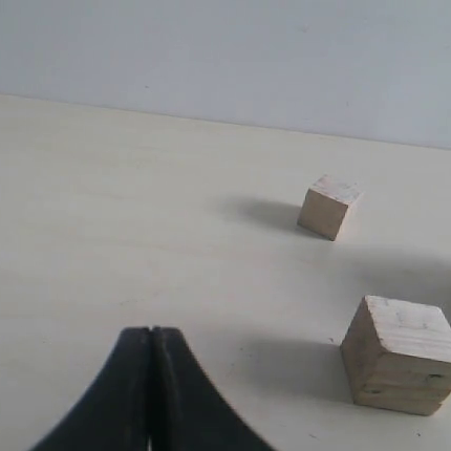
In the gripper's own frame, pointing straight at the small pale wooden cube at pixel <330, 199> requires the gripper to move down.
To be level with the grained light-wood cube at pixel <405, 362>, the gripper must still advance 157 millimeters.
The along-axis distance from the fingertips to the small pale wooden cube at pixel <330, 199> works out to 338 millimeters.
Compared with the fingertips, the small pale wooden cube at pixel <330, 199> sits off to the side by 159 millimeters to the right.
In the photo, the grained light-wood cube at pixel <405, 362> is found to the right of the gripper.
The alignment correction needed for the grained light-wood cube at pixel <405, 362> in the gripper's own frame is 147 millimeters to the right and 108 millimeters down.
